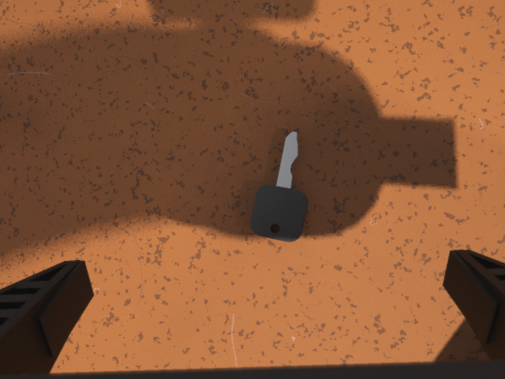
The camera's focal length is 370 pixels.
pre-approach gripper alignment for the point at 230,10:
Left: 1.5 centimetres and up: 5.9 centimetres
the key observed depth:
15.6 centimetres
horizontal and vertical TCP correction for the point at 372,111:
Right: 4.4 centimetres and up: 2.1 centimetres
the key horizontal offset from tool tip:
Right: 0.6 centimetres
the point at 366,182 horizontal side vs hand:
Right
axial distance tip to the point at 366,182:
6.9 centimetres
